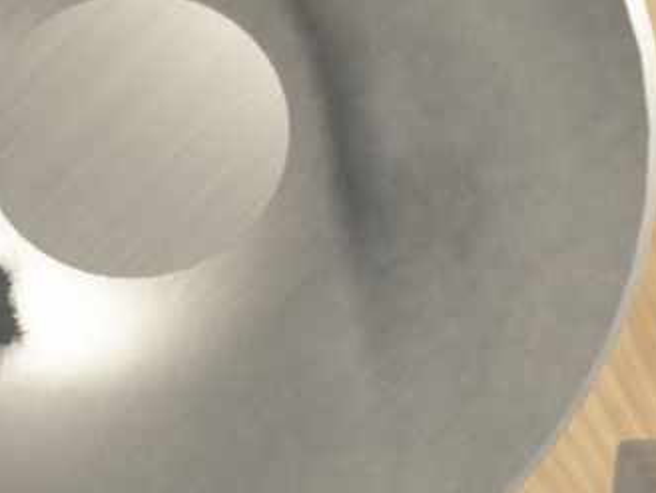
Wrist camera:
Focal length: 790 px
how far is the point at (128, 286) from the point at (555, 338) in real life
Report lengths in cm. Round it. 10 cm
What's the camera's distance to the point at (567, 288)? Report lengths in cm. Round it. 17 cm
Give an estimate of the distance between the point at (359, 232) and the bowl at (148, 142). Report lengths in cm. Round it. 6 cm
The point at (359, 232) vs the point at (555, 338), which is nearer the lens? The point at (555, 338)
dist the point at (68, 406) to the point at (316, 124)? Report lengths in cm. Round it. 9 cm
